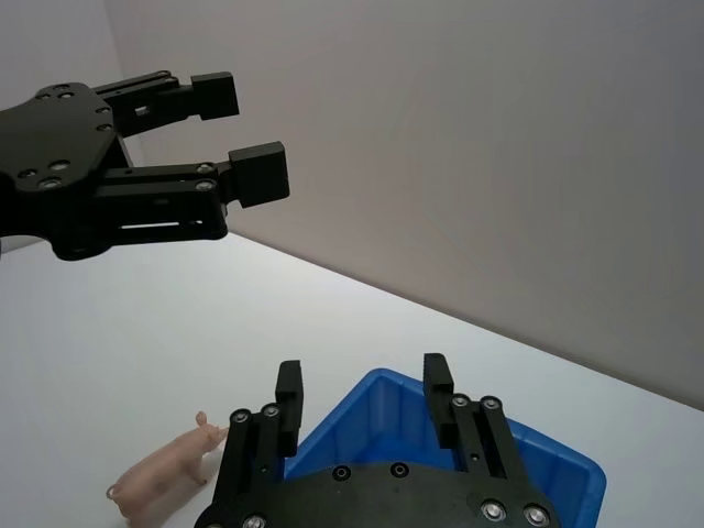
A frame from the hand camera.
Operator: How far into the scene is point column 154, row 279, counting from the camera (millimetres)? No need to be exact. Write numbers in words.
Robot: six hundred twenty-five millimetres
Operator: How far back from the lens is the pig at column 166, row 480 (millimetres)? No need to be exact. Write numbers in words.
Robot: three hundred seventeen millimetres
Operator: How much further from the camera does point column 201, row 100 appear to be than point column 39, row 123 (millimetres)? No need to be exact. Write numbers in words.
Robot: forty-nine millimetres
